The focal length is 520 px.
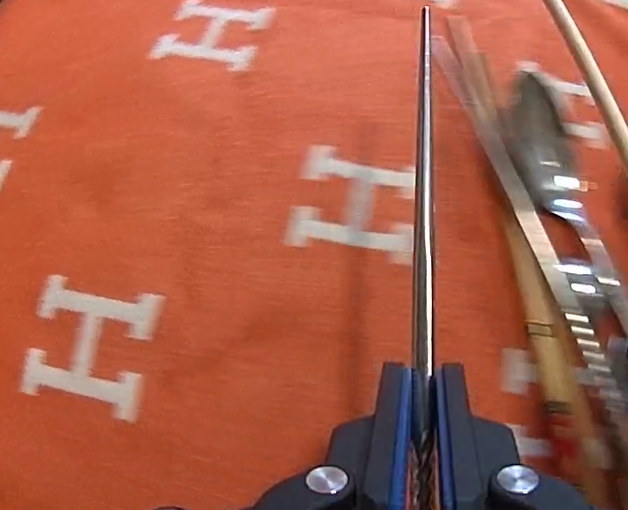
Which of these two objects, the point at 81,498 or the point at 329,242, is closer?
the point at 81,498

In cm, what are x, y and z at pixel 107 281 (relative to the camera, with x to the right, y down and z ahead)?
(-7.7, 1.0, 18.3)

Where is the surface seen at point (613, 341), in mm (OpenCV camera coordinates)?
(119, 36, 183)

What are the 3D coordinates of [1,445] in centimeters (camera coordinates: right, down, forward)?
(-11.7, 6.8, 15.6)

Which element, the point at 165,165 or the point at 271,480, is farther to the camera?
the point at 165,165

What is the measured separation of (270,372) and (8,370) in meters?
0.100

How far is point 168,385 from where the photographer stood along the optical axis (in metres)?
0.171

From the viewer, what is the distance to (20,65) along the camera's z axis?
8.53 inches

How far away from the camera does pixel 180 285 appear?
184 mm

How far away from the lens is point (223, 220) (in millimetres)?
195

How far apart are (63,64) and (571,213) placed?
0.244m

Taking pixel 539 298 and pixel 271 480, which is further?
pixel 539 298

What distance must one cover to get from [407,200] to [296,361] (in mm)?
77

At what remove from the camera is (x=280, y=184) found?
0.202 metres

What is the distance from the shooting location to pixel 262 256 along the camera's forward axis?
7.50 inches

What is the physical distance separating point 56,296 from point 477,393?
158 millimetres

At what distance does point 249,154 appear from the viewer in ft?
0.676

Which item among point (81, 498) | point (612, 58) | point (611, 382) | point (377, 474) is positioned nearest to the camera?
point (377, 474)

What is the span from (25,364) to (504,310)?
0.596 feet

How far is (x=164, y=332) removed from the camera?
0.178m

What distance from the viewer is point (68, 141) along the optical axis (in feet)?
0.666

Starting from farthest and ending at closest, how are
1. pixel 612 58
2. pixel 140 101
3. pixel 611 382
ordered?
pixel 612 58 > pixel 140 101 > pixel 611 382

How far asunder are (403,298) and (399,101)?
91mm
